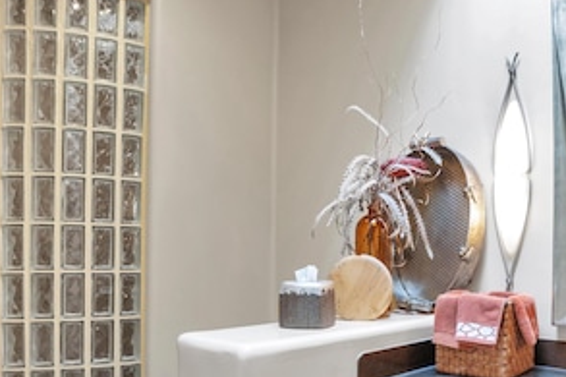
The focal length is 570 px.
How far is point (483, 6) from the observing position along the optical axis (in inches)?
86.9

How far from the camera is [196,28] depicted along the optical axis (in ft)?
9.59

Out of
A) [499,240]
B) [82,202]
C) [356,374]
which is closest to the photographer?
[356,374]

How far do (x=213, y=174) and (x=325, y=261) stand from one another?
68cm

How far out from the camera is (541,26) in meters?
2.00

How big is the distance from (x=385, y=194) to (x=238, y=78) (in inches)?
47.9

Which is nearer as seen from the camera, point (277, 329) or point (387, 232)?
point (277, 329)

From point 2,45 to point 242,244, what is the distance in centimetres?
127

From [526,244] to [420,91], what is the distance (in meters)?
0.81

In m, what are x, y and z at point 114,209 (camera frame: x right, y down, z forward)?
(-0.69, 0.11, 2.67)

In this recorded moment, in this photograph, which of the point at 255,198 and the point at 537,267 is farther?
the point at 255,198

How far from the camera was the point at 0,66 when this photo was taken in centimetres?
269

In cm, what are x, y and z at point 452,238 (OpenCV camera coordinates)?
(66, 19, 211)

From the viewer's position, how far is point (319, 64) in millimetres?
2927

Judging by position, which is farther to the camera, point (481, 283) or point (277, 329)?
point (481, 283)

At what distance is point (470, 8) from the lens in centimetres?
225

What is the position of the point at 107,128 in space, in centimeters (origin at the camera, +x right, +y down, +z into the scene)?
(-72, -23, 270)

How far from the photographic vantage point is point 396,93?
2.51 meters

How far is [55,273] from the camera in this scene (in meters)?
2.58

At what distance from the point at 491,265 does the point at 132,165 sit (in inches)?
64.3

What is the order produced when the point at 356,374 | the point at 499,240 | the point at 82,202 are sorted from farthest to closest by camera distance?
the point at 82,202, the point at 499,240, the point at 356,374

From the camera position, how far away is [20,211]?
2.63m

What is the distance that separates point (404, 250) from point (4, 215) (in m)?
1.65
